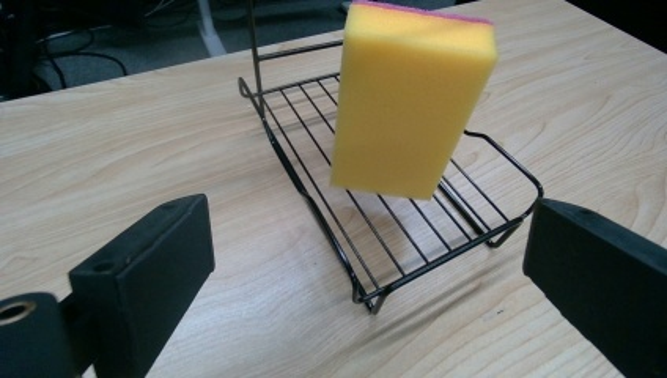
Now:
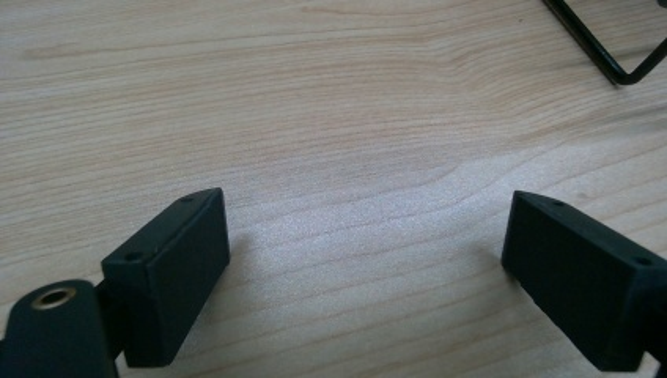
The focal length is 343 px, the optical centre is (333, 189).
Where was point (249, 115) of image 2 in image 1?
out of view
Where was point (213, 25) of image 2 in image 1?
hidden
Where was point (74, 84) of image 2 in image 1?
out of view
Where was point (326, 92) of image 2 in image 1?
[184, 363]
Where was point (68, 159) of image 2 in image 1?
out of view
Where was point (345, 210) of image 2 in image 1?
out of view
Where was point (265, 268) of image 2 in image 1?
out of view
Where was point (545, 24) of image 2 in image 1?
[331, 263]
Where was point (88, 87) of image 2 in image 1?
out of view
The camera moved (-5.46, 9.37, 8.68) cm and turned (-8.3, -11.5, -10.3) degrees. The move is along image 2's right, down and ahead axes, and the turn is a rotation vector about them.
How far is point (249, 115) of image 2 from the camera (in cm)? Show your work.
Same point in image 1: out of view, so can't triangulate
Depth ≈ 12.7 cm
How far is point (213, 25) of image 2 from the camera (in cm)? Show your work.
Same point in image 1: hidden, so can't triangulate
Depth ≈ 15.0 cm
